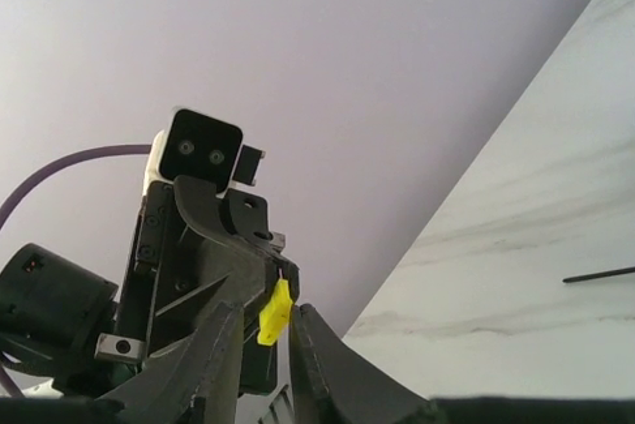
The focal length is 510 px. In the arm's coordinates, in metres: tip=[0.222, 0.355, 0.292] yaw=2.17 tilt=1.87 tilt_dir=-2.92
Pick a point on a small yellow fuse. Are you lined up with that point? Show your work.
Small yellow fuse: pixel (275, 315)
Going straight down, the gripper lands at: (270, 325)
Gap right in the picture ≈ 0.002 m
Gap up in the picture ≈ 0.003 m
Picture right, in the arm's axes = (cos(yaw), sin(yaw)) = (cos(2.17), sin(2.17)) = (-0.564, 0.826)
Picture up, in the arm's axes = (-sin(yaw), cos(yaw)) = (-0.826, -0.564)
Move = gap right · picture right + gap up · picture up = 0.002 · (-0.564, 0.826) + 0.003 · (-0.826, -0.564) = (-0.004, 0.000) m
New position = tip + move = (0.222, 0.355) + (-0.004, 0.000) = (0.218, 0.355) m
Length of the move = √((-0.004)² + 0.000²) = 0.004 m
Lined up (within 0.02 m)? 0.004 < 0.02, so yes
